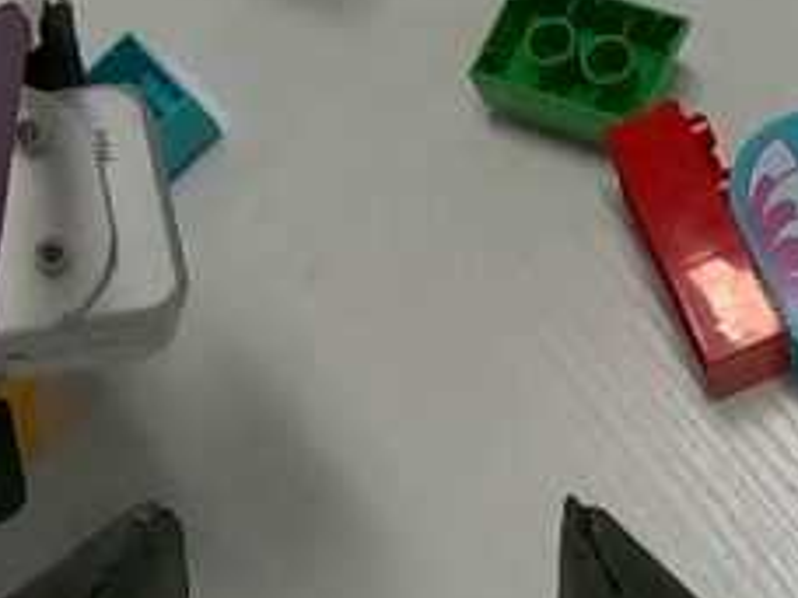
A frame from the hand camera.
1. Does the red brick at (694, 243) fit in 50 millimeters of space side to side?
yes
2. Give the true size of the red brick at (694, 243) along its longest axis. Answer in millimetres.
69 millimeters
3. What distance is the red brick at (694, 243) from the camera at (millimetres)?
310 millimeters
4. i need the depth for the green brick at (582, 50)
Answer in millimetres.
342 millimeters
